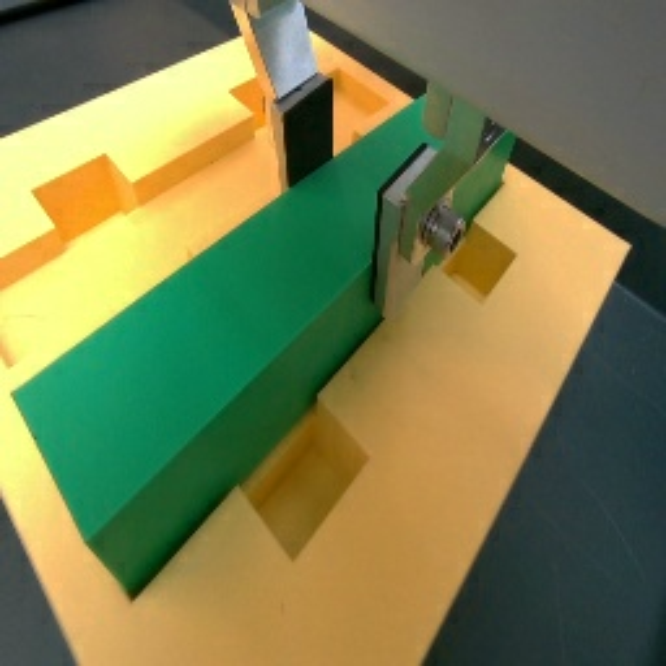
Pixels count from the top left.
distance from camera to the spot at x=118, y=321 - 10.4 centimeters
the spot at x=597, y=420 depth - 20.3 centimeters
Euclidean the spot at x=597, y=420–the spot at x=204, y=524 - 19.3 centimeters
the spot at x=532, y=492 depth estimate - 18.1 centimeters
the spot at x=425, y=336-the spot at x=204, y=524 closer to camera - The spot at x=204, y=524
depth reading for the spot at x=368, y=334 - 14.6 centimeters
